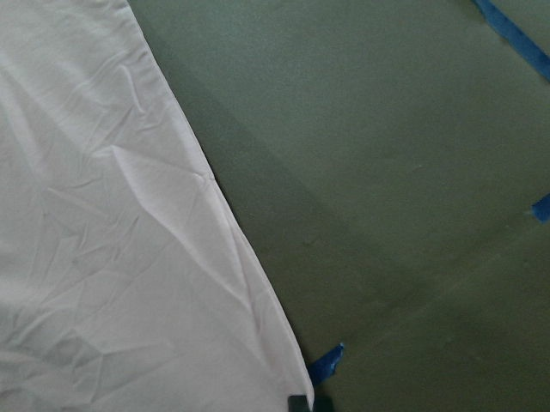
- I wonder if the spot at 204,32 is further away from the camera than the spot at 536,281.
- Yes
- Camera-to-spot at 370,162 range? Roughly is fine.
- 225mm
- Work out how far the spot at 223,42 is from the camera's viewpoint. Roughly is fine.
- 260mm
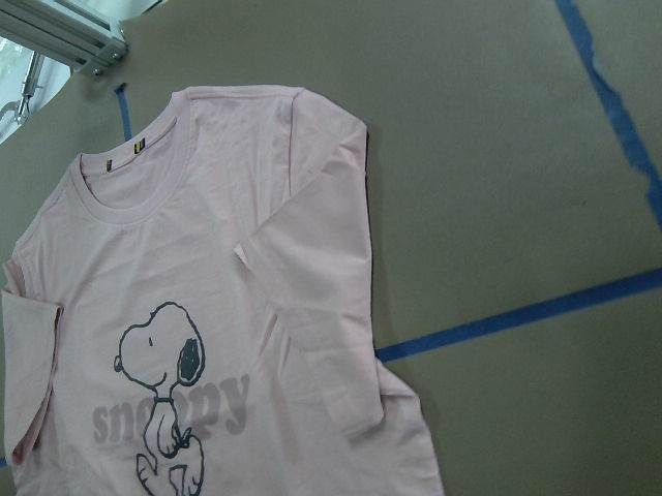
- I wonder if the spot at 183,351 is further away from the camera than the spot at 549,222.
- Yes
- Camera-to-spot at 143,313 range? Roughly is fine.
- 454mm
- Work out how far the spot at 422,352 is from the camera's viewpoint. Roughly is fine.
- 314mm
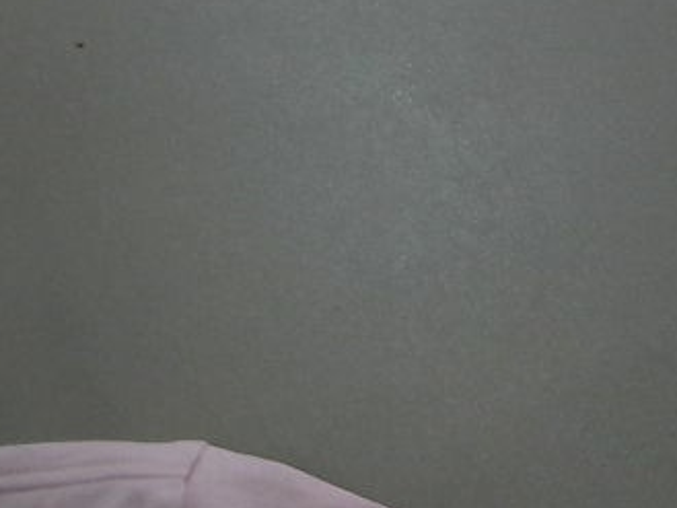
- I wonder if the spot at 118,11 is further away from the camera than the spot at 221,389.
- Yes
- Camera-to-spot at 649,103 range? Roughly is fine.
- 276mm
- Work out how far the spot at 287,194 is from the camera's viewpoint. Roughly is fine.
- 278mm
